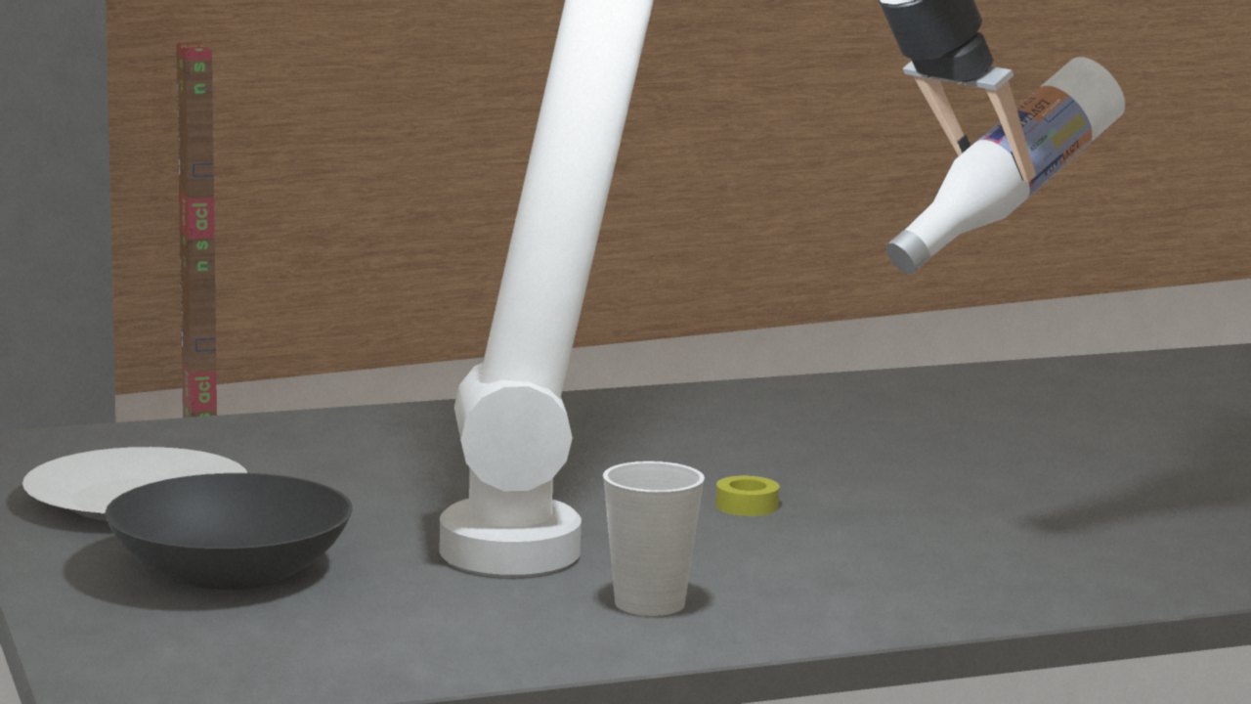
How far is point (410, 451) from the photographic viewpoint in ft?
7.716

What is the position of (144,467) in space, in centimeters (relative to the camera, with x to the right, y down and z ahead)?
(-41.7, 10.0, 225.0)

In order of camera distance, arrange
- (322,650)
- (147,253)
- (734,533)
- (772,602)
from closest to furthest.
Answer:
(322,650) → (772,602) → (734,533) → (147,253)

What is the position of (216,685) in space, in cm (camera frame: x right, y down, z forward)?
(-28.3, 23.1, 179.6)

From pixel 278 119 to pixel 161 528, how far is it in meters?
3.846

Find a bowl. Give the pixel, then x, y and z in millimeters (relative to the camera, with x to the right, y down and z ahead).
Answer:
[229,524], at (-318, 138, 2086)

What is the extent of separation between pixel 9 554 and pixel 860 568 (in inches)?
26.52

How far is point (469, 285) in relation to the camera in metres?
6.144

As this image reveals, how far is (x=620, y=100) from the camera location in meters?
1.972

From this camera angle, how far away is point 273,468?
228.9 cm

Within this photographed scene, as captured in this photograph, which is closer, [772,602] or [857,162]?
[772,602]

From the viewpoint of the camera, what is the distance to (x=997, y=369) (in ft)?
8.831

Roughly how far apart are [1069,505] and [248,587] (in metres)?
0.724

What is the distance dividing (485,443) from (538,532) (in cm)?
8.4

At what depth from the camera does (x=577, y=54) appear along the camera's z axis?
1.956m

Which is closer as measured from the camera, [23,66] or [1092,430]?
[1092,430]

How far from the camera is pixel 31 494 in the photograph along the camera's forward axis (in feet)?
7.009

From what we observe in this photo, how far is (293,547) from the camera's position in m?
1.946
